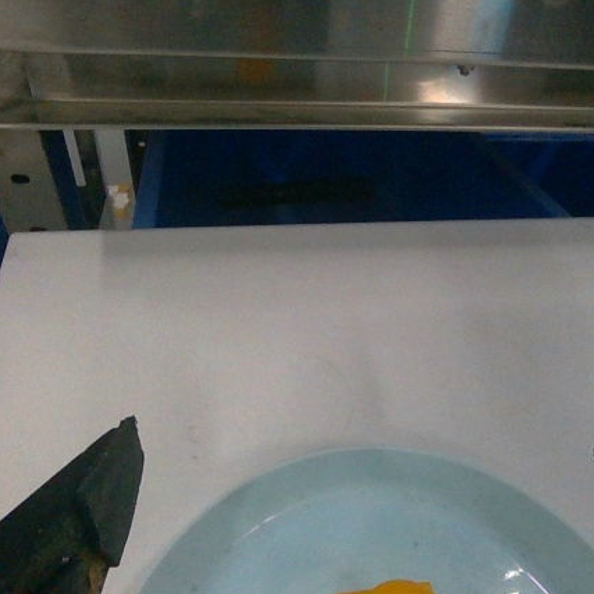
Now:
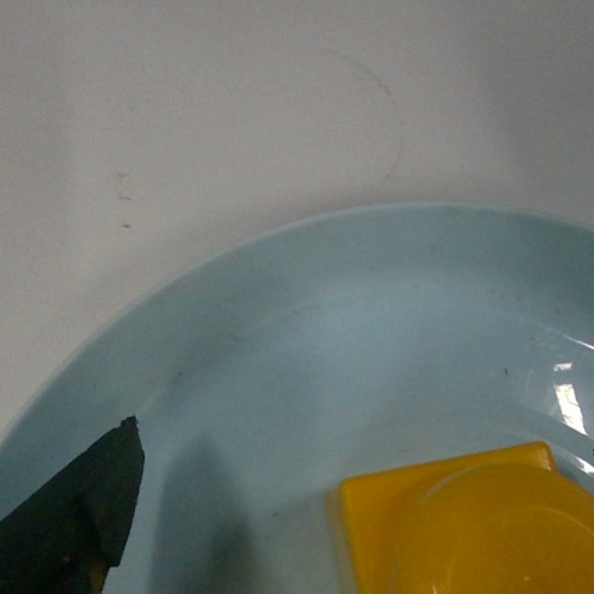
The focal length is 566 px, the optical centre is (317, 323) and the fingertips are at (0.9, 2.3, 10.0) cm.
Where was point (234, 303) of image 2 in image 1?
[260, 504]
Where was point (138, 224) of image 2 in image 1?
[202, 456]
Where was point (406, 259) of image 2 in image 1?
[359, 477]
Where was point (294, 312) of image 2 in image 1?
[293, 508]
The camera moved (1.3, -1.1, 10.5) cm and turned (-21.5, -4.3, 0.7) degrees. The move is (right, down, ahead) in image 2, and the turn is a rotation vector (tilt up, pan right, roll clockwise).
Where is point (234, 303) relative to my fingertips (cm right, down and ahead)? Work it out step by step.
Same point in image 1: (260, 504)
Lens distortion: small
Corrected for the turn = (260, 504) rotated by (21.5, 4.3, -0.7) degrees = (306, 286)
Disparity in x = 306 - 234 = 72 px
Pixels from centre = 306 - 317 = -11 px
Depth = (focal length · move right - pixels from centre · move ahead) / disparity = (566 · 1.3 - (-11) · 10.5) / 72 = (735.8 - (-115.5)) / 72 = 851.3 / 72 = 11.8 cm
Right of the camera = (x - centre x) · depth / focal length = (234 - 317) · 11.8 / 566 = -1.7 cm
Down from the camera = (y - centre y) · depth / focal length = (303 - 323) · 11.8 / 566 = -0.4 cm
Offset = (right, down, depth) - fingertips = (-1.7, -0.4, 11.8) - (0.9, 2.3, 10.0) = (-2.6, -2.7, 1.8) cm
Between the fingers? no
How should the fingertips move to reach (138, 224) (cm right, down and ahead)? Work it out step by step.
Same point in image 1: (202, 456)
Lens distortion: small
Corrected for the turn = (202, 456) rotated by (21.5, 4.3, -0.7) degrees = (248, 241)
Disparity in x = 248 - 138 = 110 px
Pixels from centre = 248 - 317 = -69 px
Depth = (focal length · move right - pixels from centre · move ahead) / disparity = (566 · 1.3 - (-69) · 10.5) / 110 = (735.8 - (-724.5)) / 110 = 1460.3 / 110 = 13.3 cm
Right of the camera = (x - centre x) · depth / focal length = (138 - 317) · 13.3 / 566 = -4.2 cm
Down from the camera = (y - centre y) · depth / focal length = (224 - 323) · 13.3 / 566 = -2.3 cm
Offset = (right, down, depth) - fingertips = (-4.2, -2.3, 13.3) - (0.9, 2.3, 10.0) = (-5.1, -4.6, 3.3) cm
Between the fingers? no
